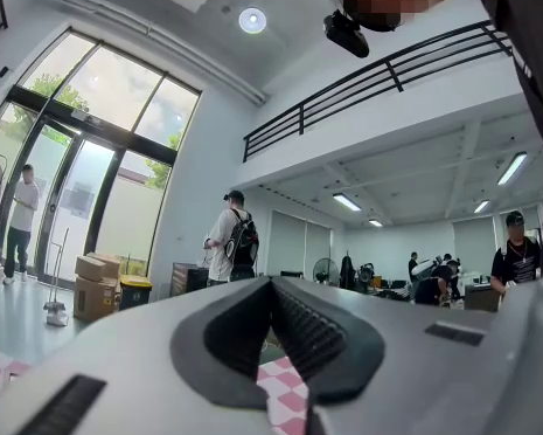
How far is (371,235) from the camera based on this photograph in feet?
19.83

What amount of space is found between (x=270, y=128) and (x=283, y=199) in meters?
1.87

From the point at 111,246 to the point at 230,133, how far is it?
10.198 ft

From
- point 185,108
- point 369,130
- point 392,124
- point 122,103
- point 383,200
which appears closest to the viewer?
point 392,124

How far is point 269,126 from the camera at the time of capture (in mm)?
3268

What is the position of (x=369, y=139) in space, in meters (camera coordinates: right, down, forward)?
(1.054, -0.794, 1.612)

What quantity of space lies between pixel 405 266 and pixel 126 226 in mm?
7466

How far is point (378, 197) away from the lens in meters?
3.70

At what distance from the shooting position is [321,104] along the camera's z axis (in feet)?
7.76

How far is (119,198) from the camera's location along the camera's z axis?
7.502 feet

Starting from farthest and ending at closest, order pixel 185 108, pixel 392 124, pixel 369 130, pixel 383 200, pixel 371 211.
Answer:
pixel 371 211 > pixel 383 200 > pixel 185 108 > pixel 369 130 > pixel 392 124

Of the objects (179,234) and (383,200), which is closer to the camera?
(179,234)

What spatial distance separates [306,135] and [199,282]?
241.4cm

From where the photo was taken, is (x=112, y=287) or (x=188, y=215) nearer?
(x=112, y=287)

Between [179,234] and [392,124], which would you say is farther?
[179,234]

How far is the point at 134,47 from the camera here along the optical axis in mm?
1895

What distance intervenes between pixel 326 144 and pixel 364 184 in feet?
3.85

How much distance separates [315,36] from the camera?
2466mm

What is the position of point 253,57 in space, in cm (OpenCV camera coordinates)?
(-42.2, -398.8, 332.3)

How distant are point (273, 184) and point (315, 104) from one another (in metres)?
1.82

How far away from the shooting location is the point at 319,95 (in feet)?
7.70

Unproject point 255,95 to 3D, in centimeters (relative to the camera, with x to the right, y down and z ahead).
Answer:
(-38.4, -291.9, 357.9)

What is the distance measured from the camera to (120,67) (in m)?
1.99
